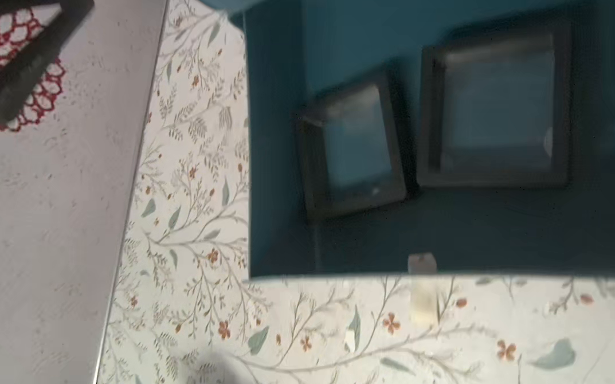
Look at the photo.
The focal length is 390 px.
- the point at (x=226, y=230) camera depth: 43.4cm
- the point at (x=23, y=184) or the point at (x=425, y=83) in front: the point at (x=425, y=83)
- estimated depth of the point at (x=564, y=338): 22.3cm
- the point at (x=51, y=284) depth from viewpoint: 59.7cm
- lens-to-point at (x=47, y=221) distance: 58.6cm
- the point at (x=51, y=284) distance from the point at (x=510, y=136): 64.6cm
